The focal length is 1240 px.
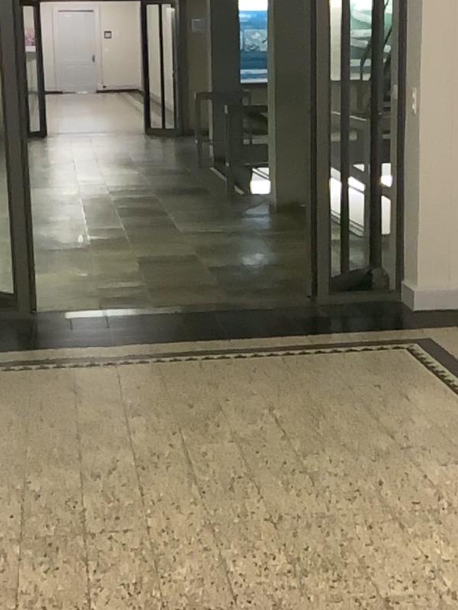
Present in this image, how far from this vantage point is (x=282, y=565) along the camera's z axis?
11.9ft

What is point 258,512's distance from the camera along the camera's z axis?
404 centimetres

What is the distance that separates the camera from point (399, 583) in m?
3.51

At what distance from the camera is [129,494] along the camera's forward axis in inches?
165
